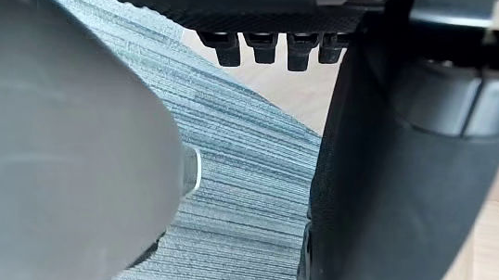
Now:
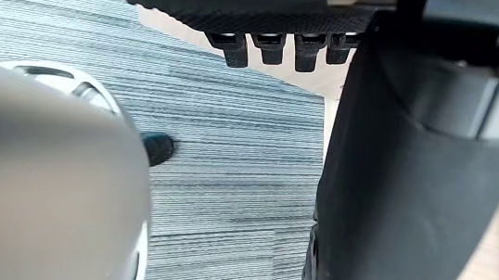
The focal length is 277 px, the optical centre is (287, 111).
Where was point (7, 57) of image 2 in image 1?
hidden
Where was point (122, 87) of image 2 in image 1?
hidden
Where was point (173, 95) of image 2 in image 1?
[192, 122]
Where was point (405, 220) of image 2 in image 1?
moved
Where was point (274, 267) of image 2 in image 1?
out of view
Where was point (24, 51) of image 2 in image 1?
hidden
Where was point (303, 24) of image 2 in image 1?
on the gripper
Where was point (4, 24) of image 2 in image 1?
hidden
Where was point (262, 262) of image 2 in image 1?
out of view
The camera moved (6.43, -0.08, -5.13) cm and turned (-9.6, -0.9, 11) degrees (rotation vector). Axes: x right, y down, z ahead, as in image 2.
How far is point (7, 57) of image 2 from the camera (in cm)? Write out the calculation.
Same point in image 1: hidden, so can't triangulate
Depth by eye ≈ 47.4 cm
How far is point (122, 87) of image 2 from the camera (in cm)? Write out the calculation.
Same point in image 1: hidden, so can't triangulate
Depth by eye ≈ 54.0 cm
